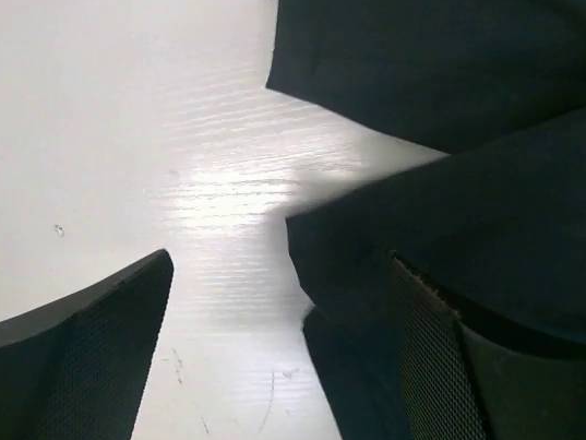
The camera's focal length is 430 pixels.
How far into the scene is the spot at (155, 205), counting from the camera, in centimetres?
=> About 22.8 cm.
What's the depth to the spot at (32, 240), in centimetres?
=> I'd say 24.7 cm.
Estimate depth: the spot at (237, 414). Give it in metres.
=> About 0.234 m.
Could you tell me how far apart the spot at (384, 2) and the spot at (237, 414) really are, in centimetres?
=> 22.1 cm
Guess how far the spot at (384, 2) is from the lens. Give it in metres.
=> 0.192 m.
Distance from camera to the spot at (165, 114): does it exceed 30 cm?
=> no
